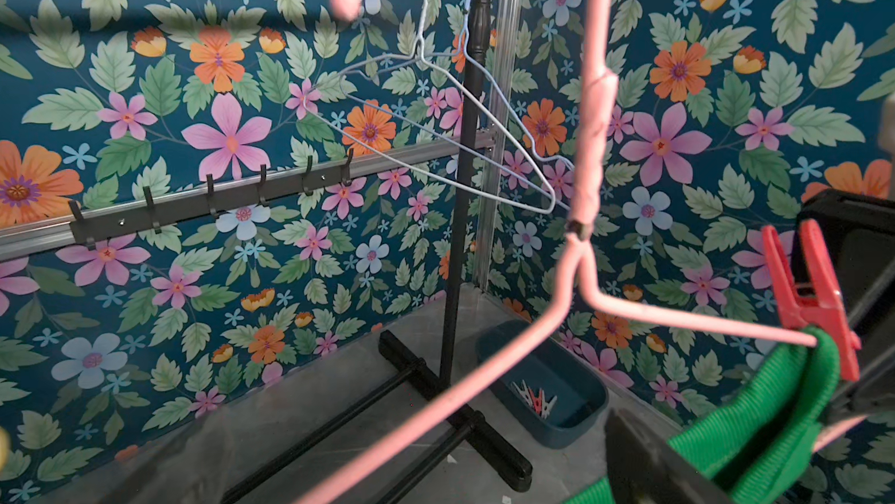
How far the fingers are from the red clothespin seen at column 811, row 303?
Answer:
About 19 cm.
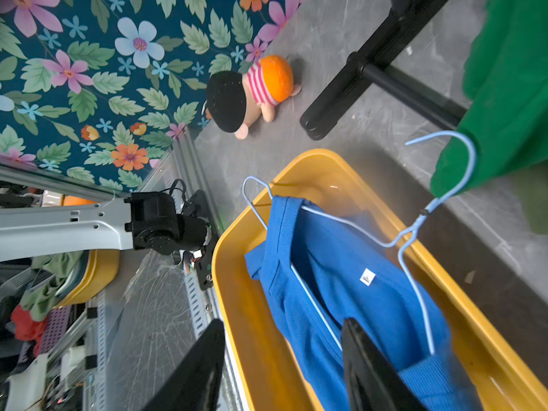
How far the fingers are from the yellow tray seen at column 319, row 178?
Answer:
About 26 cm.
